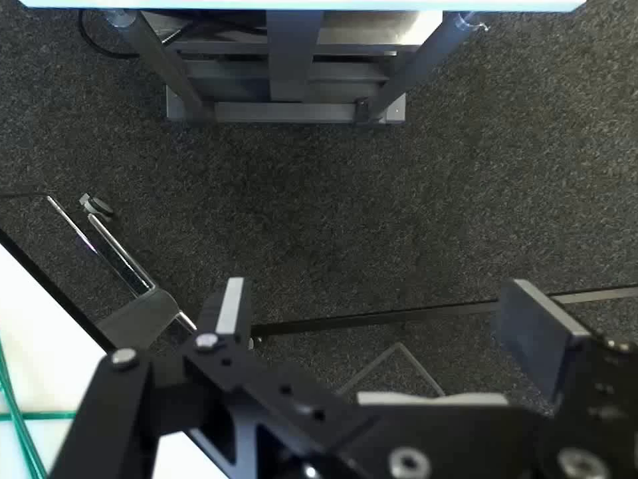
Prompt: Depth to point (287,144), please.
Response: 1.24 metres

Prompt: Does point (620,328) sit beyond the 3 metres mark from the camera?
Response: no

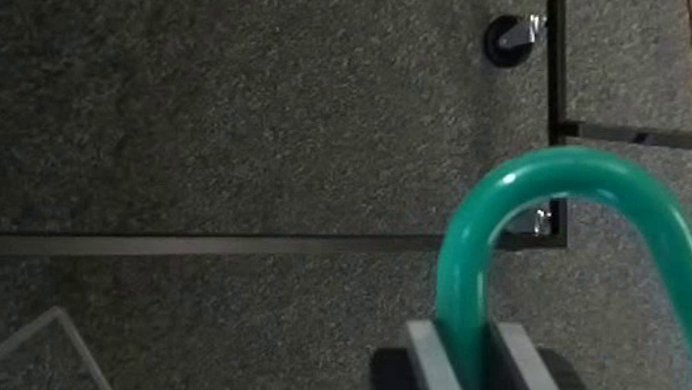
Prompt: Depth to point (247,314), please.
Response: 1.46 metres

Prompt: Does point (87,364) sit beyond the 0.7 metres mark from the camera?
Response: yes

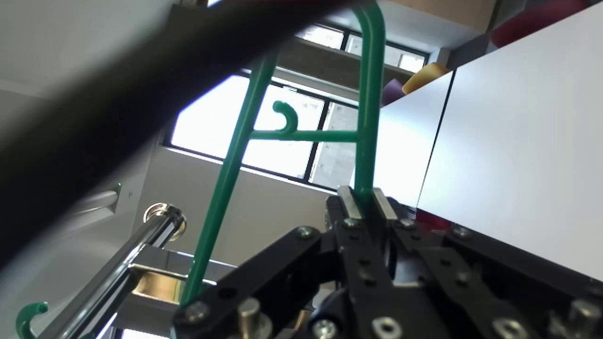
Prompt: Depth to point (319,77), please.
Response: 3.30 metres

Prompt: Does point (411,158) sit beyond the 4.8 metres mark from the camera?
Response: no

